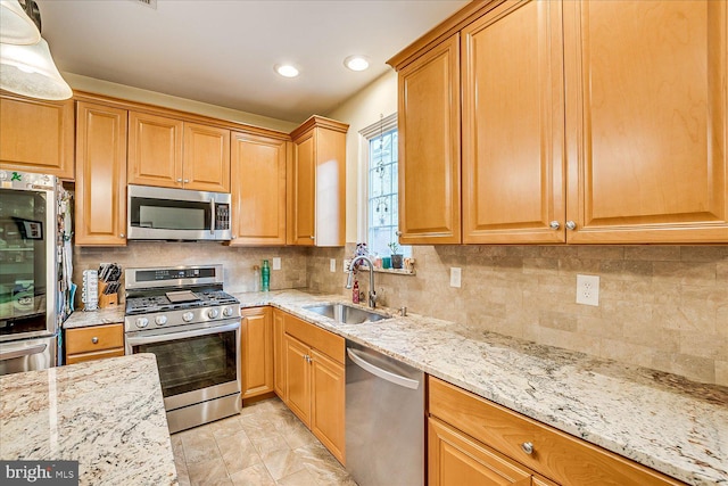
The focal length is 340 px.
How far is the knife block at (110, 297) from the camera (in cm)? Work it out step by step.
Edges: (102, 281), (102, 308)
Physical size ≈ 20.3 cm
Size in the image = 308 − 281 = 27 px
Distance = focal length × physical size / size in the image = 340 × 20.3 / 27 = 255.6 cm
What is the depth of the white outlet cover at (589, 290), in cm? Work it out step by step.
Edges: (587, 274), (587, 305)
Physical size ≈ 12.8 cm
Size in the image = 305 − 274 = 31 px
Distance = focal length × physical size / size in the image = 340 × 12.8 / 31 = 140.4 cm
